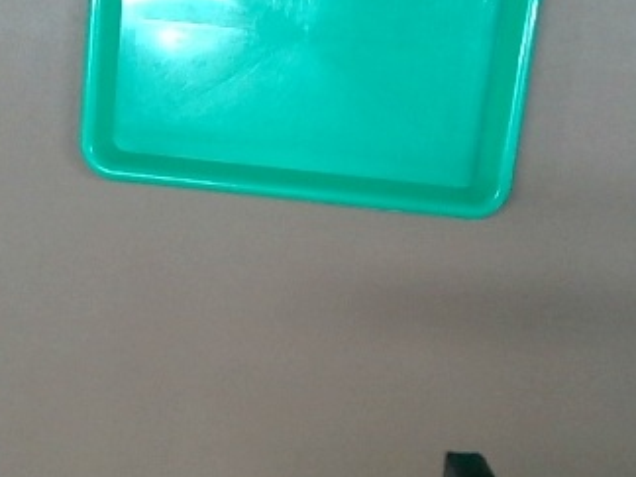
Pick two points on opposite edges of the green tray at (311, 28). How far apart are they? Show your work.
Physical size ≈ 33.4 cm
Edge pixels: (91, 9), (531, 51)
Size in pixels = √((531 - 91)² + (51 - 9)²) = 442 px
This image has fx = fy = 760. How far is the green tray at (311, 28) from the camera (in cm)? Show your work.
Depth = focal length · physical size / size in pixels = 760 · 33.4 / 442 = 57.4 cm
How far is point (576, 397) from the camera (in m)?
0.65
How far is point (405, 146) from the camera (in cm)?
61.1
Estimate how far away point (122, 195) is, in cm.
62.6
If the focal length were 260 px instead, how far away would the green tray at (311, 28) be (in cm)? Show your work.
Depth = focal length · physical size / size in pixels = 260 · 33.4 / 442 = 19.6 cm
